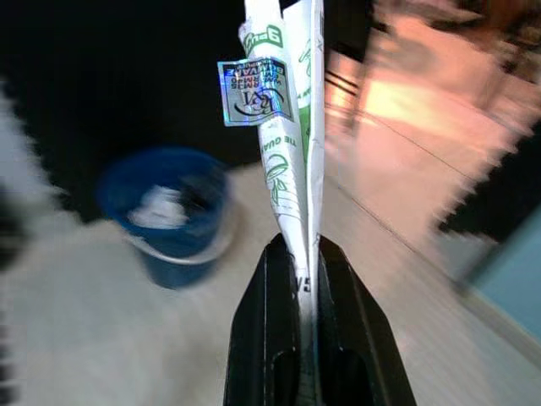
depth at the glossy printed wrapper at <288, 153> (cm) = 10.0
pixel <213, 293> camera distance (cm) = 93.9
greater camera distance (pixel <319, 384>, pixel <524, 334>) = pixel <524, 334>
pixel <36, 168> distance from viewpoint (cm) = 96.7
